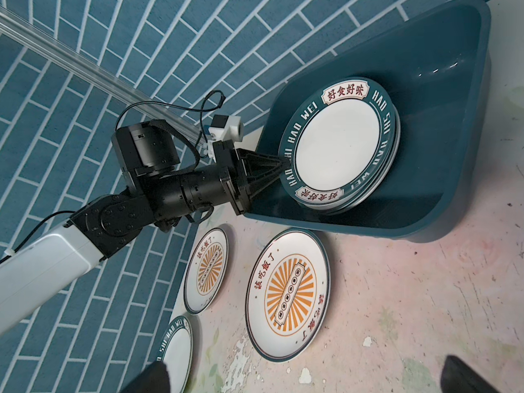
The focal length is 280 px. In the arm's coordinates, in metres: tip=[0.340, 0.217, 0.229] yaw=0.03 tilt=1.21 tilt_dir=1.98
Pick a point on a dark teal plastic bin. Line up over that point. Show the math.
Dark teal plastic bin: at (428, 60)
Spot straight below the gripper: (485, 392)
Gap right in the picture: about 0.060 m (measured in the arm's xy plane; from this camera angle, the point appears left of the landing spot)
Gap up in the picture: about 0.332 m
Picture right, in the arm's axes = (cos(yaw), sin(yaw)) = (cos(0.03), sin(0.03)) = (1.000, 0.030)
Picture up, in the arm's axes = (-sin(yaw), cos(yaw)) = (-0.030, 1.000)
Move = gap right * picture right + gap up * picture up = 0.060 * (1.000, 0.030) + 0.332 * (-0.030, 1.000) = (0.050, 0.334) m
Goal = tip + move = (0.340, 0.217) + (0.050, 0.334) = (0.390, 0.551) m
Length of the move = sqrt(0.050^2 + 0.334^2) = 0.338 m
Lined up before moving (within 0.02 m)? 0.338 >= 0.02, so no
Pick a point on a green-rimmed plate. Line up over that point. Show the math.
Green-rimmed plate: at (341, 132)
Spot straight below the gripper: (485, 392)
Gap right in the picture: about -0.074 m
Gap up in the picture: about 0.310 m
Picture right, in the arm's axes = (cos(yaw), sin(yaw)) = (cos(0.03), sin(0.03)) = (1.000, 0.030)
Picture up, in the arm's axes = (-sin(yaw), cos(yaw)) = (-0.030, 1.000)
Move = gap right * picture right + gap up * picture up = -0.074 * (1.000, 0.030) + 0.310 * (-0.030, 1.000) = (-0.083, 0.308) m
Goal = tip + move = (0.340, 0.217) + (-0.083, 0.308) = (0.257, 0.525) m
Length of the move = sqrt((-0.083)^2 + 0.308^2) = 0.319 m
Lined up before moving (within 0.02 m)? 0.319 >= 0.02, so no
